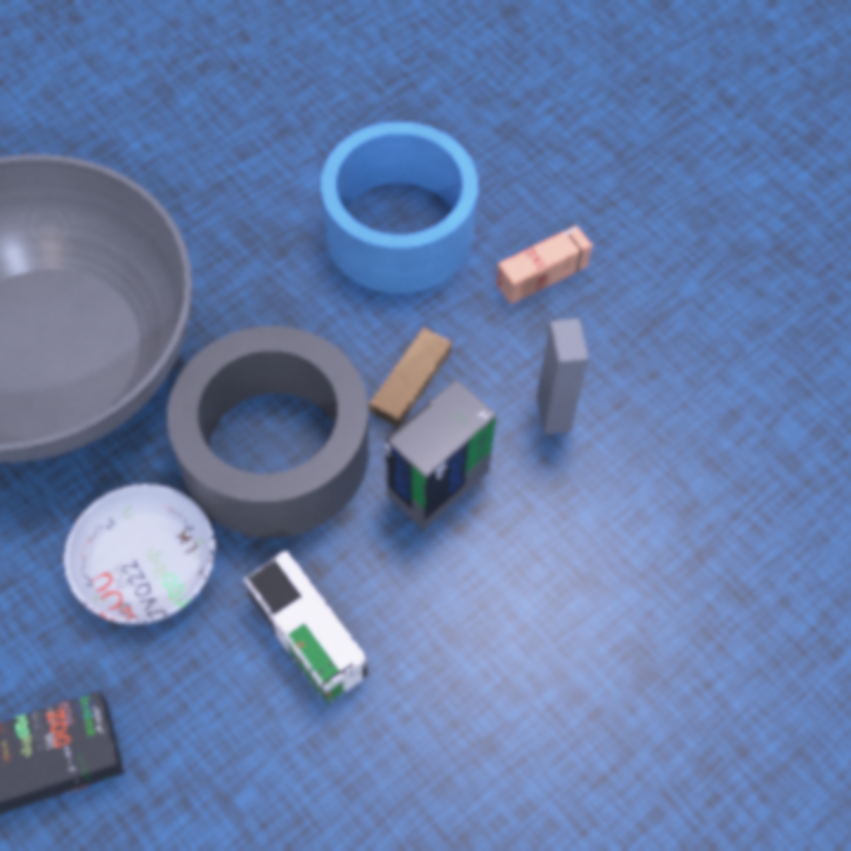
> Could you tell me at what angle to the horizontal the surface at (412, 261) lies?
around 90°
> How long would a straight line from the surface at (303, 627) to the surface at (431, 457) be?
around 0.109 m
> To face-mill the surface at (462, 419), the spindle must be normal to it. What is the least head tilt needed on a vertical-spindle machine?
around 0°
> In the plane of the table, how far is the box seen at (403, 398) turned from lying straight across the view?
around 59°
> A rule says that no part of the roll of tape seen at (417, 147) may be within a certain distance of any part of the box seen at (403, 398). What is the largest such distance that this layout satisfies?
around 0.033 m
